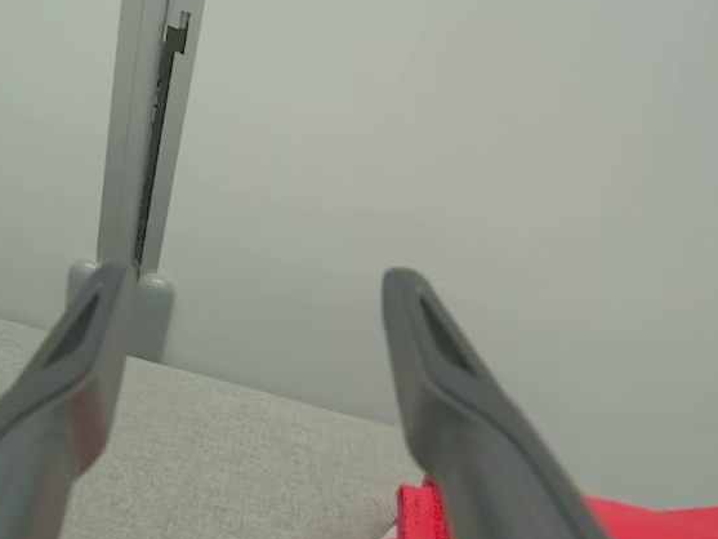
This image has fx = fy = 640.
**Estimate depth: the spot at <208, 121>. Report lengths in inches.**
~22.0 inches

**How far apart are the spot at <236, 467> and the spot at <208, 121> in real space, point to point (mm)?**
~351 millimetres

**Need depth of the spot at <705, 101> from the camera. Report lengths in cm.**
~55.4 centimetres

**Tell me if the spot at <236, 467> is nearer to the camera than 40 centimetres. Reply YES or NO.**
YES

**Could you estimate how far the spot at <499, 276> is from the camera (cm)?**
~63.5 centimetres

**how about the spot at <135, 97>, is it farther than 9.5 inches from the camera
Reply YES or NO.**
YES

